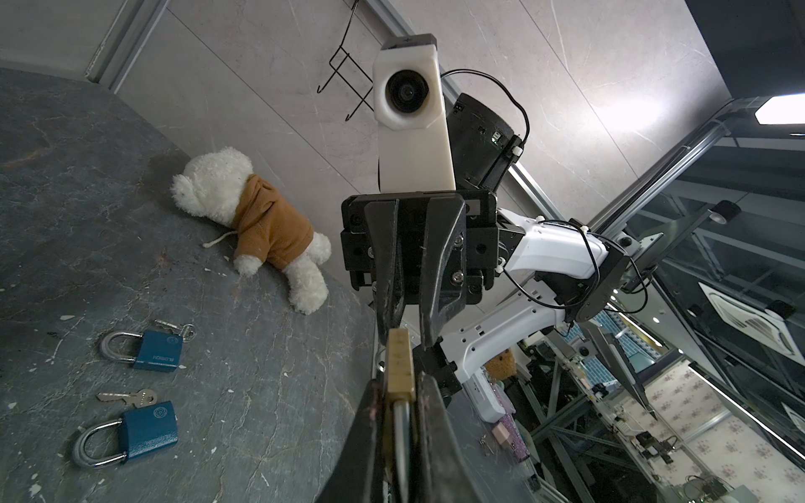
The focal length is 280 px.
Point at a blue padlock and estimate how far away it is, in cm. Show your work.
Location: (146, 432)
Edges: (117, 418), (132, 459)
Apparent size = sqrt((132 - 117)^2 + (459 - 418)^2) = 44 px
Actual size: about 3.5 cm
Depth = focal length * actual size / apparent size = 280 * 3.5 / 44 = 22.3 cm
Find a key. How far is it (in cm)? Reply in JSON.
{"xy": [141, 399], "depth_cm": 26.0}
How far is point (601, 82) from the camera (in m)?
0.631
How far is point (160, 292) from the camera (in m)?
0.343
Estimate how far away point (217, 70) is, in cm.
59.2
